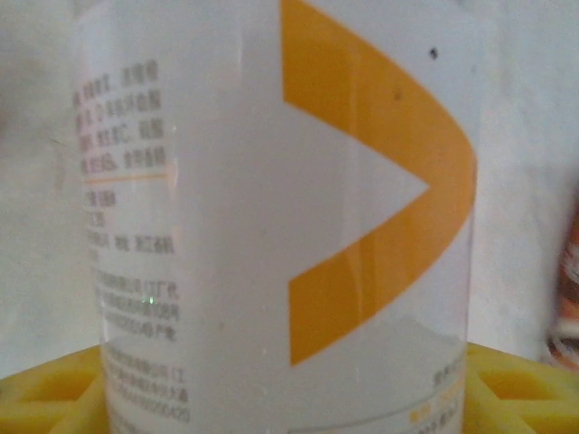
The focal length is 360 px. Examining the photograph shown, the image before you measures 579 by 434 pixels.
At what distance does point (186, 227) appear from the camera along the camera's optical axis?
0.044 meters

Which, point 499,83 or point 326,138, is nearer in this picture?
point 326,138

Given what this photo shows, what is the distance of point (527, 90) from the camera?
204 mm

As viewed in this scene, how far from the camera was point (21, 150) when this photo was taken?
9.9 cm

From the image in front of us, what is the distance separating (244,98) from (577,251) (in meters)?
0.283

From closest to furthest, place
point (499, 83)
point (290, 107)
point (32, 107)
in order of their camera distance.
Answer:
point (290, 107) < point (32, 107) < point (499, 83)

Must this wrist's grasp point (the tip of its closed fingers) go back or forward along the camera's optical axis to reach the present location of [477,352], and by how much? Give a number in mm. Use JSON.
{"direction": "back", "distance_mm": 18}

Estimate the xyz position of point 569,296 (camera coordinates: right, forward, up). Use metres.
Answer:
(0.195, 0.240, -0.053)

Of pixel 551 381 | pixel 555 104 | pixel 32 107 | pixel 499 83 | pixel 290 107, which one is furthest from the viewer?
pixel 555 104

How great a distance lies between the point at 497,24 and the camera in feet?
0.597

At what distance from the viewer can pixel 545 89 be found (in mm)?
212

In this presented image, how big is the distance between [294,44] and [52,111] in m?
0.090

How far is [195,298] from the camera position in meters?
0.045

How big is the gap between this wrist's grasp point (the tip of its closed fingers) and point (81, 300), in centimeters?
6.9

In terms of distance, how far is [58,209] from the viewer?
105 mm

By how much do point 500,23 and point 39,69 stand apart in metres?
0.209

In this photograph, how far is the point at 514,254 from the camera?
0.227 m

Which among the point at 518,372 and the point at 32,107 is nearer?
the point at 518,372

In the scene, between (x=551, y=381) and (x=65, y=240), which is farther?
(x=65, y=240)

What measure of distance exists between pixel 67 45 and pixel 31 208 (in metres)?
0.048

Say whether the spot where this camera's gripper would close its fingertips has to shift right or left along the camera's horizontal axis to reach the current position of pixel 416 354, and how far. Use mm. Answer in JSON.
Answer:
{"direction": "right", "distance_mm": 18}

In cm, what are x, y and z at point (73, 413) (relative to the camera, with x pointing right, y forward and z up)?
(-3.4, 5.6, -3.1)

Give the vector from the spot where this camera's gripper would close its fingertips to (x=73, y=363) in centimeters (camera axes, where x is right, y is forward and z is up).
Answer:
(-4.3, -2.2, 0.6)

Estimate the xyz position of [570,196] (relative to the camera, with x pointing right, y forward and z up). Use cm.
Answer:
(20.3, 25.0, 1.5)

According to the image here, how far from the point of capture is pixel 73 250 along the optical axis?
0.109 m

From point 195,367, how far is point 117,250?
2.0cm

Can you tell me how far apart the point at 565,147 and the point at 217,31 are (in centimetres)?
27.7
